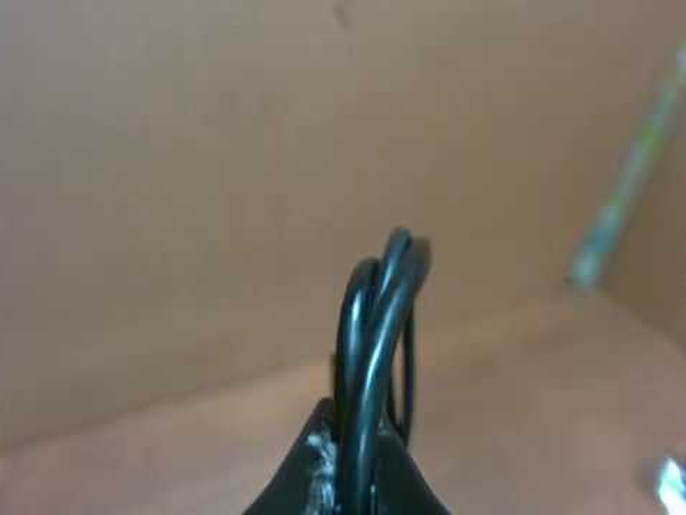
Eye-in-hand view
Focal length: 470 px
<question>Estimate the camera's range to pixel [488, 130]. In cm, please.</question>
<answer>68.6</answer>
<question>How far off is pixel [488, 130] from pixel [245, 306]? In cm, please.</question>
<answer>43.8</answer>
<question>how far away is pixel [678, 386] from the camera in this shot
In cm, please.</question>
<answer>80.0</answer>
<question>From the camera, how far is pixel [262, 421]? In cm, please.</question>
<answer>66.4</answer>
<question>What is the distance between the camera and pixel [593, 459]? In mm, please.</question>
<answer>659</answer>
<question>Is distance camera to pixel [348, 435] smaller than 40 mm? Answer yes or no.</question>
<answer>No.</answer>
